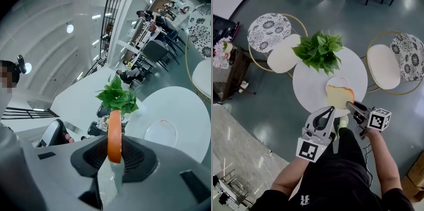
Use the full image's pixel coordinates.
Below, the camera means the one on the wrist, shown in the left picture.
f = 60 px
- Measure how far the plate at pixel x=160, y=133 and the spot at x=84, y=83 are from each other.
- 361.7 centimetres
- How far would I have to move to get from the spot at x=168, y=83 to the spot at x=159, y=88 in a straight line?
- 26.1 centimetres
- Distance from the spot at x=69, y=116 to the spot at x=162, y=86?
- 387.3 centimetres
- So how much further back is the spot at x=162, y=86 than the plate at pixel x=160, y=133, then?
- 90.1 centimetres
